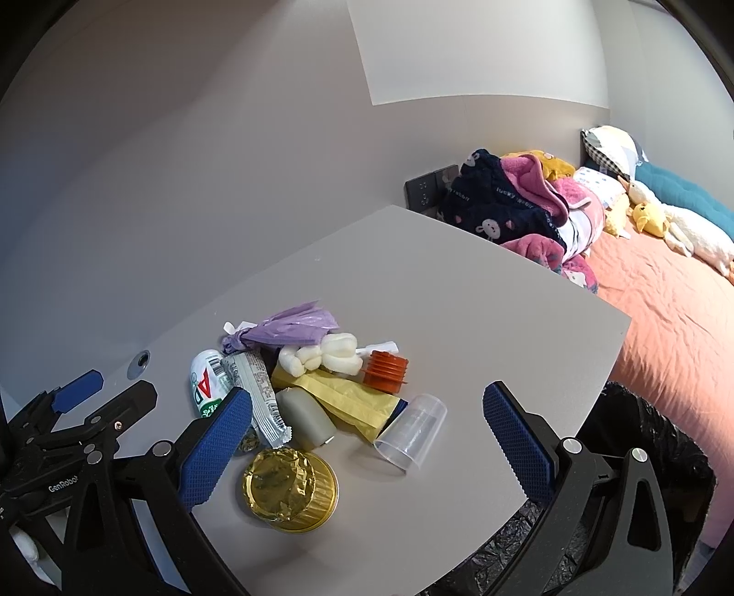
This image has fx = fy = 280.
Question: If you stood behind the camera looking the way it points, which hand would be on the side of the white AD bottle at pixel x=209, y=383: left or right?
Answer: left

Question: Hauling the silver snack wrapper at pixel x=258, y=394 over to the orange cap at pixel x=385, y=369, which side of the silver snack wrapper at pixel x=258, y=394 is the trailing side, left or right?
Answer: left

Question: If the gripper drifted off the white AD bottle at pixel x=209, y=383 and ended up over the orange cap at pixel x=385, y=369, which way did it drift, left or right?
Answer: right

